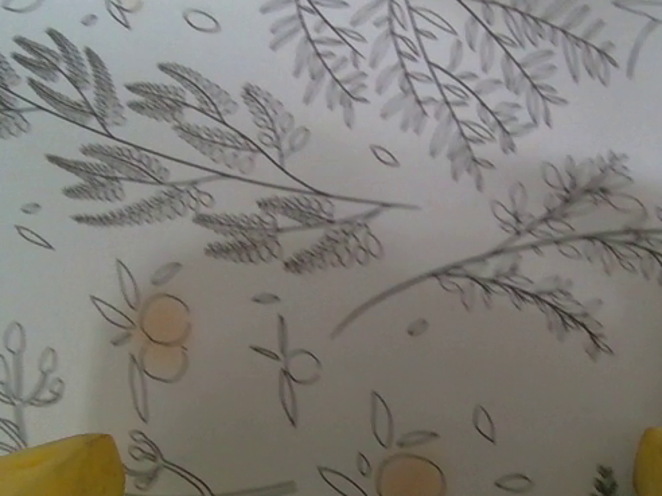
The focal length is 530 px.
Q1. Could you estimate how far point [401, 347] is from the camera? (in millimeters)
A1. 100 millimeters

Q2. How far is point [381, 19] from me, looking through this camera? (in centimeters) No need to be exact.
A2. 10 centimeters

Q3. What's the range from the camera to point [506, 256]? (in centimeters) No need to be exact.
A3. 10 centimeters

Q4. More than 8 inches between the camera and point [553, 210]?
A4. No

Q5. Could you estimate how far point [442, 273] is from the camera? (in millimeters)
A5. 99 millimeters

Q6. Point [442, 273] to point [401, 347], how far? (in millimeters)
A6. 16 millimeters

